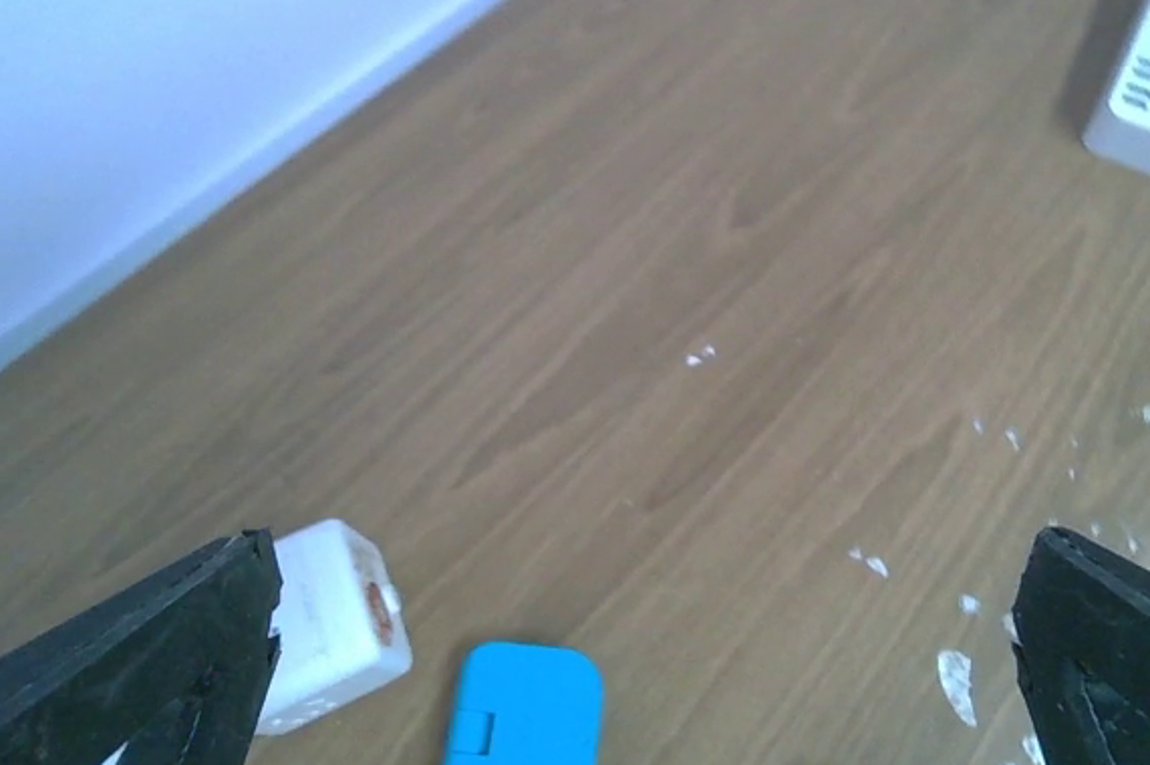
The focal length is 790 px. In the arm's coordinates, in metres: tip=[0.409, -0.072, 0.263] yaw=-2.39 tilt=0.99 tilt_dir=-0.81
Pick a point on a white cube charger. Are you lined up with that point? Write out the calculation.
White cube charger: at (345, 645)
Going straight down, the gripper lands at: (656, 714)
Gap right in the picture ≈ -0.108 m
Gap up in the picture ≈ 0.020 m
Picture right, in the arm's axes = (cos(yaw), sin(yaw)) = (cos(-2.39), sin(-2.39)) = (-0.731, -0.683)
Picture up, in the arm's axes = (-sin(yaw), cos(yaw)) = (0.683, -0.731)
Move = gap right · picture right + gap up · picture up = -0.108 · (-0.731, -0.683) + 0.020 · (0.683, -0.731) = (0.093, 0.059) m
New position = tip + move = (0.409, -0.072) + (0.093, 0.059) = (0.502, -0.013) m
Distance to move = √(0.093² + 0.059²) = 0.110 m
Lined up (within 0.02 m)? 0.110 ≥ 0.02, so no
